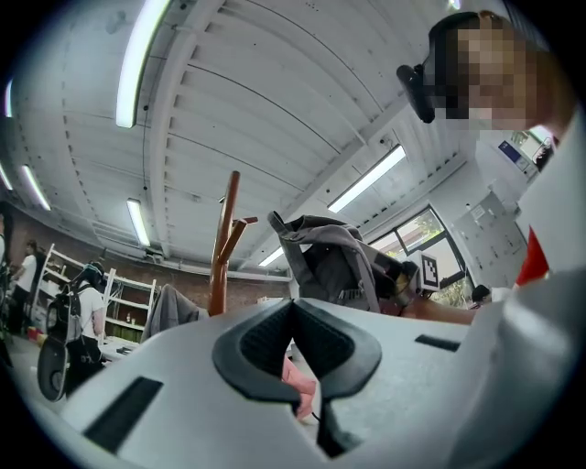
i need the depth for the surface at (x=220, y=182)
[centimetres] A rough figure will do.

Depth: 163 centimetres.

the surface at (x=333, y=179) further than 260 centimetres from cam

No

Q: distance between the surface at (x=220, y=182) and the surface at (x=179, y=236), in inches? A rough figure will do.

68 inches

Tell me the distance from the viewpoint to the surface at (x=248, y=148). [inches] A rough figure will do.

Depth: 53 inches.

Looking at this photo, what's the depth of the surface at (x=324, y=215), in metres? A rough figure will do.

Maybe 2.50 metres.

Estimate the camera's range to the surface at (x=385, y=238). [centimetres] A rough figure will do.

The surface at (x=385, y=238) sits about 291 centimetres away.

